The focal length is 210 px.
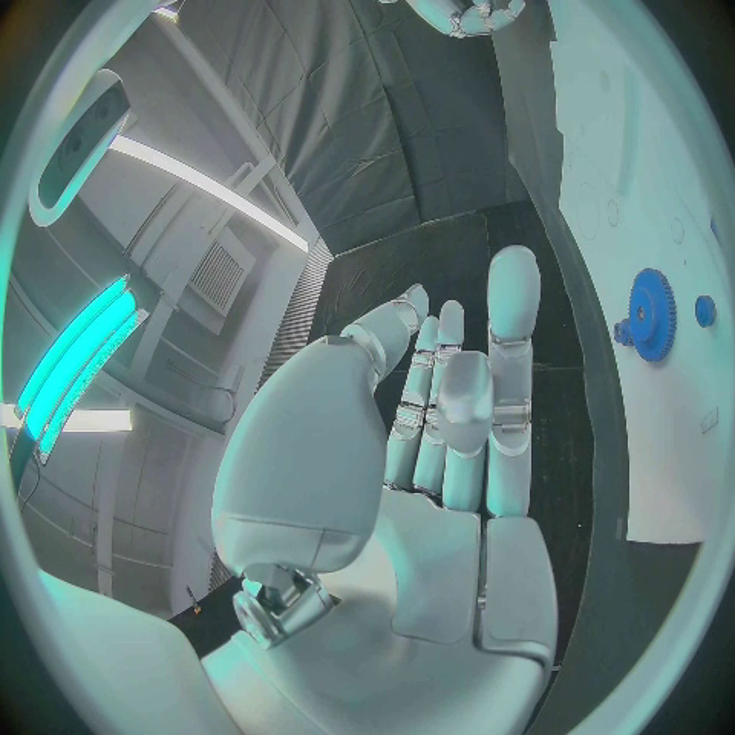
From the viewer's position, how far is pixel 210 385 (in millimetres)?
1435

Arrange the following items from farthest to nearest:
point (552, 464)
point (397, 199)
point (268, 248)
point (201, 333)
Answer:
point (268, 248)
point (201, 333)
point (397, 199)
point (552, 464)

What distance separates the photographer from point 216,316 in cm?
148.4

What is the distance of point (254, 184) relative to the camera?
1.542 m

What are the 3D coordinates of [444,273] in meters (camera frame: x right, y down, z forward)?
(0.349, -0.367, 0.911)

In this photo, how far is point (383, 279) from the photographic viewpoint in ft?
3.559

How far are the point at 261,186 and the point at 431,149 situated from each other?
1.968 m

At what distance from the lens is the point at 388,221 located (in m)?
1.178

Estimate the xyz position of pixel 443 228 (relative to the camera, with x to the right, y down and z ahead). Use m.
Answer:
(0.405, -0.636, 1.029)

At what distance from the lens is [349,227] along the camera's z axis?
1.276 metres

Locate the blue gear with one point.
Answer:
(653,314)

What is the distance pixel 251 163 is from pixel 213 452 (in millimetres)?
2350

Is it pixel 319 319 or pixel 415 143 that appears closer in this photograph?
pixel 415 143

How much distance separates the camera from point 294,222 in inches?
81.94

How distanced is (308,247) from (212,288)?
929mm

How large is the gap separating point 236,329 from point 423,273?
160.4 centimetres

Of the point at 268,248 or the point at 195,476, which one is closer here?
the point at 195,476

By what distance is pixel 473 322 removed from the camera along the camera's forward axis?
759mm
